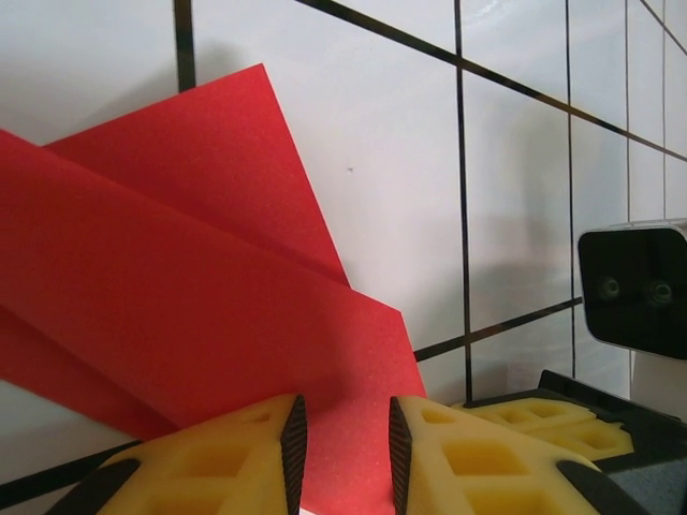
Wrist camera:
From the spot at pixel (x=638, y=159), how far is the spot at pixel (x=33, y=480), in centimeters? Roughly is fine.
about 37 cm
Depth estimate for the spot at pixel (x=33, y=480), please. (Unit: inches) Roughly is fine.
about 3 in
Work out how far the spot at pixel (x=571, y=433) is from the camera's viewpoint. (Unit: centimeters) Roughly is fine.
about 12 cm
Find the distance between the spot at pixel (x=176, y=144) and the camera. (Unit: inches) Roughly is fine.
about 3 in
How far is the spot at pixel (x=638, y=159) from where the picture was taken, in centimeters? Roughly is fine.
about 30 cm
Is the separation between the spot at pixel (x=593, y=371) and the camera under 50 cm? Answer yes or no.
yes
